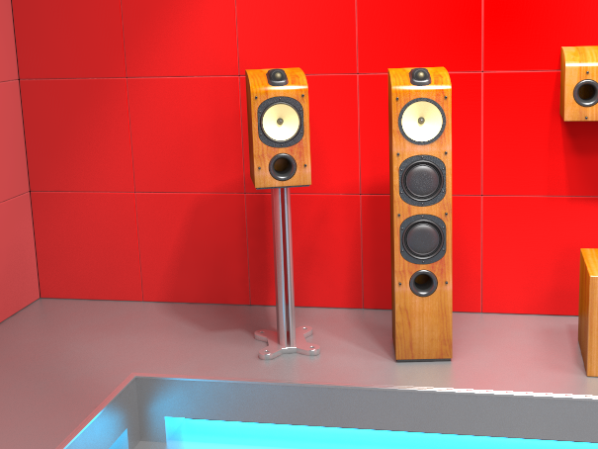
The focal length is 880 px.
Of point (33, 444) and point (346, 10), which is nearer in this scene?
point (33, 444)

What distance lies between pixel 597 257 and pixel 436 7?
1.14 metres

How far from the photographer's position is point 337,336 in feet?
11.3

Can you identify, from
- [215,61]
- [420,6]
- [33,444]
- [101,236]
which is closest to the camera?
[33,444]

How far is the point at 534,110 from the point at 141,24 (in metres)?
1.66

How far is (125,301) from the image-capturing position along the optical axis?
4004 millimetres

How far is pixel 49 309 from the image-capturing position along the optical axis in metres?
3.94

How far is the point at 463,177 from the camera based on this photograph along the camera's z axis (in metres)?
3.53

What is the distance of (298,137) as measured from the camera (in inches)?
122

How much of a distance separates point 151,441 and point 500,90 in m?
1.87

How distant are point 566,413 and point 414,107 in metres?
1.13

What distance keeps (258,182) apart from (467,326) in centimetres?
106

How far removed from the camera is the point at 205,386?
3118mm

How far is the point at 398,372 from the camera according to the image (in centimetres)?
310

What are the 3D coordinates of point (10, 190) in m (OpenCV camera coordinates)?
(-1.24, -0.15, 3.82)

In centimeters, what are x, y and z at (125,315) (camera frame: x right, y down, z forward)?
(-74, 39, 380)

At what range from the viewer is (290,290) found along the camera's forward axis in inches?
129

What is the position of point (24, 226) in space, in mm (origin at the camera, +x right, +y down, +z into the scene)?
(-1218, 9, 3941)

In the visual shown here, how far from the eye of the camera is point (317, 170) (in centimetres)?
366

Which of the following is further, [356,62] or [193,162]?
[193,162]

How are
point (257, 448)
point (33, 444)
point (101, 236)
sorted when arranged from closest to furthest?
point (33, 444) → point (257, 448) → point (101, 236)

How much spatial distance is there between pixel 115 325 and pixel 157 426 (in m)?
0.63
